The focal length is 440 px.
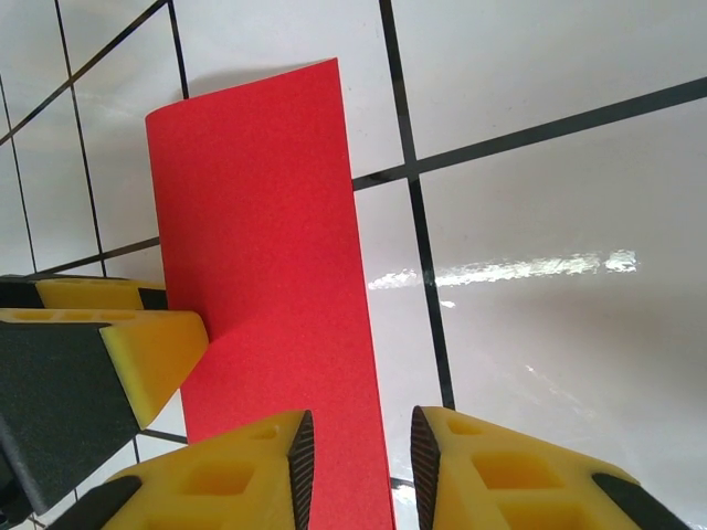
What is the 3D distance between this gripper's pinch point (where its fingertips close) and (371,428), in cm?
5.8

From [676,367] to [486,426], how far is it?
53mm

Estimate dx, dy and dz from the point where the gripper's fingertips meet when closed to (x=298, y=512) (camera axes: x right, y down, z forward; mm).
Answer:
(-12, 9, -15)

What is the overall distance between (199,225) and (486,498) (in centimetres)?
14.6

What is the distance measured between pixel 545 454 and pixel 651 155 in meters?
0.071

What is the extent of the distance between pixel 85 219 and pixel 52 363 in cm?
15.8

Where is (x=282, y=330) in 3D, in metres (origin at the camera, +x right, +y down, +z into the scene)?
(-0.026, 0.022, 0.159)

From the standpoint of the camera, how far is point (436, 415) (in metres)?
0.083

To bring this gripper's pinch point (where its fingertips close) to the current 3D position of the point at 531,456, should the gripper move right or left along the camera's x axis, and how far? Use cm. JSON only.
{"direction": "right", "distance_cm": 2.6}

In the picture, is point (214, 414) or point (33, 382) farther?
point (214, 414)

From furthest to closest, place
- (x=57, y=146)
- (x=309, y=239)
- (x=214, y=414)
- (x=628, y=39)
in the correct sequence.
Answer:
(x=57, y=146)
(x=214, y=414)
(x=309, y=239)
(x=628, y=39)

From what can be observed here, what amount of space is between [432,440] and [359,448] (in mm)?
85

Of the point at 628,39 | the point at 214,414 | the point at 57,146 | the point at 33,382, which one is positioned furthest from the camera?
the point at 57,146

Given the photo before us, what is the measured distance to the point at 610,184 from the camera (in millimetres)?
101

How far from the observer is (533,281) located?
0.113 meters

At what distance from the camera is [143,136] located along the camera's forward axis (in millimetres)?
207

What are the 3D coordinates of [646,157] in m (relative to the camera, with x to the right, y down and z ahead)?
(0.065, -0.025, 0.096)

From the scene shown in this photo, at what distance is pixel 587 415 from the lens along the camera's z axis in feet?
0.358

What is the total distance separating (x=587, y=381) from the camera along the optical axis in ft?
0.356

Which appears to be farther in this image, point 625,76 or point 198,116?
point 198,116

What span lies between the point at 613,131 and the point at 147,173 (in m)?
0.194

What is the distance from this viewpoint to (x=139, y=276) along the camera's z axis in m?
0.224

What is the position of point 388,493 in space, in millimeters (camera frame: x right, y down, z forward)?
(12, 76, 147)

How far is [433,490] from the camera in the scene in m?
0.073

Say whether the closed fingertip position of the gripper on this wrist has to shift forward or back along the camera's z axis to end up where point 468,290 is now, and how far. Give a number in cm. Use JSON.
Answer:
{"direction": "forward", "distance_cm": 3.0}

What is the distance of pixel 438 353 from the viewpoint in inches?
5.17

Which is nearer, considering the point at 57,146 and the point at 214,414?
the point at 214,414
